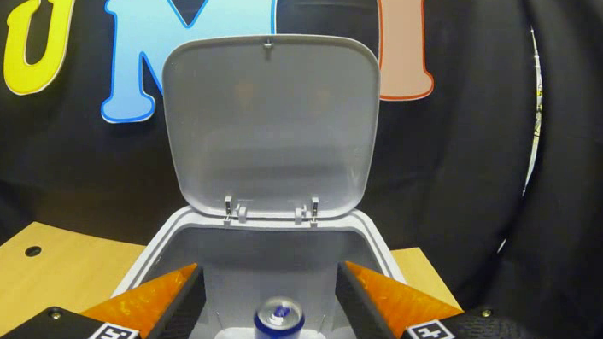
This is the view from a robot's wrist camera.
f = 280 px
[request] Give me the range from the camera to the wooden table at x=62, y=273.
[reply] 14.5 inches
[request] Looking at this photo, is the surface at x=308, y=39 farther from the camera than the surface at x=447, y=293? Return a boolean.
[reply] False
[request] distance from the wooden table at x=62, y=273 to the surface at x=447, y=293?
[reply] 31.1 inches
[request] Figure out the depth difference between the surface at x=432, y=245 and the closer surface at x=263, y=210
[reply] 12.6 inches
